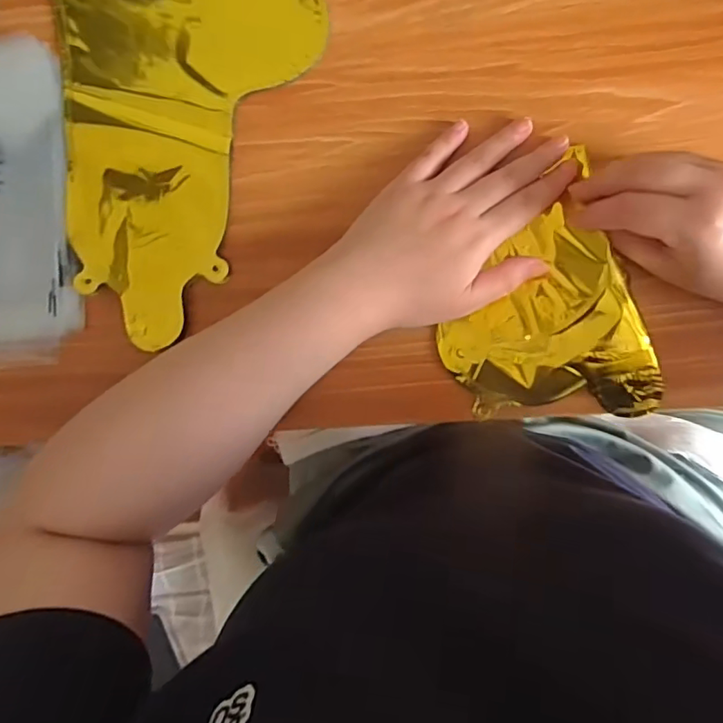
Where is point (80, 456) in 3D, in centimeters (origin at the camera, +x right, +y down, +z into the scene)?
(-14.7, 4.4, 32.1)

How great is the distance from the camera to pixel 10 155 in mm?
393

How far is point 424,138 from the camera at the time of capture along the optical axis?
349mm

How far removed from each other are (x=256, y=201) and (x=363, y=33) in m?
0.14

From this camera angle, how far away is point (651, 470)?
1.758 ft

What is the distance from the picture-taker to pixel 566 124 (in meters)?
0.32

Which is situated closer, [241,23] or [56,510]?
[56,510]

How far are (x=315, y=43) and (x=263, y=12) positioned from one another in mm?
44

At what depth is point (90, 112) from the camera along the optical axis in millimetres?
381

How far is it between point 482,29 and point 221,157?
20.1cm

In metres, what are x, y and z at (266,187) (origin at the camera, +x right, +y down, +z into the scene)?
(-0.064, -0.125, 0.366)

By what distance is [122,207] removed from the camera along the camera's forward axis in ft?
1.24

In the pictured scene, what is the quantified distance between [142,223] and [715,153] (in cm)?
38.6

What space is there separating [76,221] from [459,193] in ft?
0.86

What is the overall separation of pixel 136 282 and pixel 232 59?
0.555ft

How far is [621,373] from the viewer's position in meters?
0.33

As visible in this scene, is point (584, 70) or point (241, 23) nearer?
point (584, 70)

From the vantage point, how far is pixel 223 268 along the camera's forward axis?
37.7cm

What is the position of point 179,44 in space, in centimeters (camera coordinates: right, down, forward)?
(-12.9, -23.1, 36.7)

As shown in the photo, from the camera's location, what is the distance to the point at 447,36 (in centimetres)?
33.2
